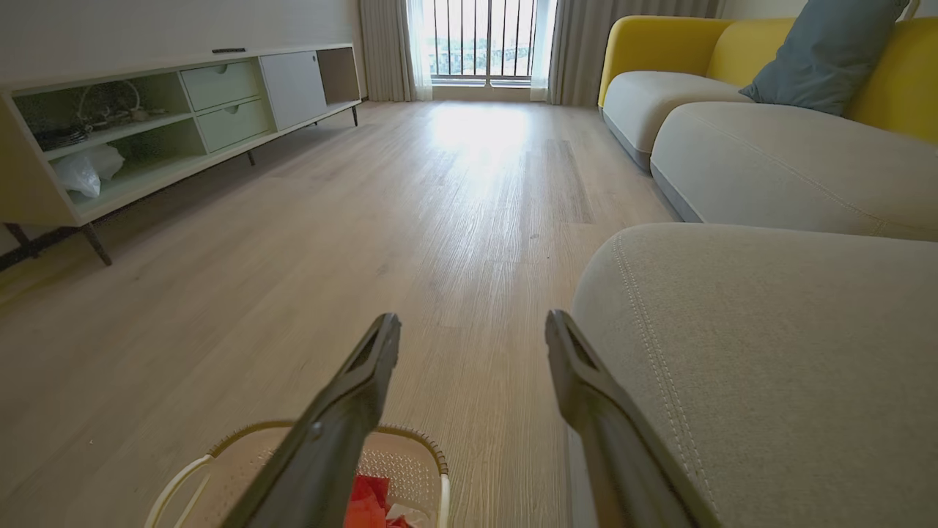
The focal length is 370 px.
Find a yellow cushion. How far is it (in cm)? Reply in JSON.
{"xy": [750, 41], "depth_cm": 182.2}
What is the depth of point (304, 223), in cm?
132.7
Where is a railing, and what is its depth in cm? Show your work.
Position in the image: (484, 28)
Endpoints: (433, 42), (534, 42)
Span in the image = 534 − 433 = 101 px
Real span ≈ 94.2 cm
Distance = focal length × real span / span in the image = 370 × 94.2 / 101 = 345.1 cm
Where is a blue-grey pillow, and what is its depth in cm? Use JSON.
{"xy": [818, 70], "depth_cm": 121.6}
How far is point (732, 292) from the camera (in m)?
0.339
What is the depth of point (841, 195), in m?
0.630
